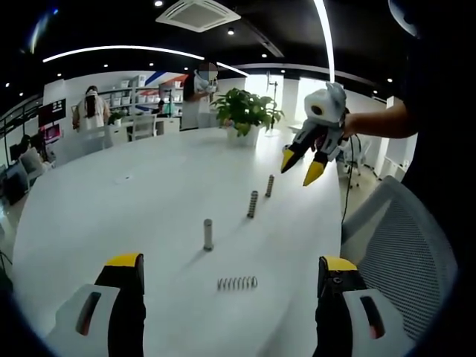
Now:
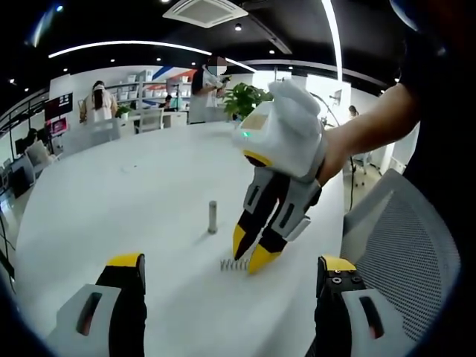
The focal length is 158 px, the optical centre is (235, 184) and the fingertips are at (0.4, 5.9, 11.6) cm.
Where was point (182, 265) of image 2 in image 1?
[180, 284]
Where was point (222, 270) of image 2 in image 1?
[219, 289]
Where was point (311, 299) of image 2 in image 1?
[311, 302]
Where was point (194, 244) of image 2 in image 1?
[191, 261]
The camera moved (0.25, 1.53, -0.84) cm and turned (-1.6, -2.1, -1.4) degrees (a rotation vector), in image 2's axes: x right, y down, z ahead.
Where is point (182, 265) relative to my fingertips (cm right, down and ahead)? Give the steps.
In image 1: (180, 284)
Lens distortion: too large to triangulate
Estimated depth ≈ 18.5 cm
Right of the camera ≈ -7.1 cm
Down from the camera ≈ 11.0 cm
Offset = (right, down, depth) − fingertips = (-7.1, 11.0, 18.5) − (0.4, 5.9, 11.6) = (-7.5, 5.1, 6.9) cm
If I closed now, would that point be between the fingertips? no
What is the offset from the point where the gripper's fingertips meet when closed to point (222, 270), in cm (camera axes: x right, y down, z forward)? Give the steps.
In image 1: (219, 289)
Lens distortion: too large to triangulate
Estimated depth ≈ 18.7 cm
Right of the camera ≈ -1.8 cm
Down from the camera ≈ 11.4 cm
Offset = (right, down, depth) − fingertips = (-1.8, 11.4, 18.7) − (0.4, 5.9, 11.6) = (-2.2, 5.5, 7.1) cm
If I closed now, would that point be between the fingertips? no
